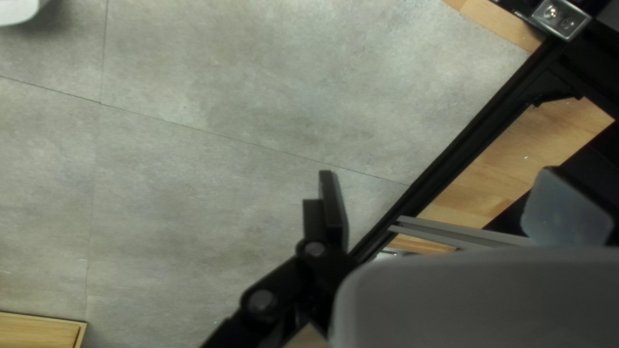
Give me the range from the camera to the spot at (288, 23). Use millimeters. Number only. 243
Is the spot at (161, 180) less than 180mm from the camera? nope
Depth reading at the spot at (431, 291), in millimeters? Number only. 74
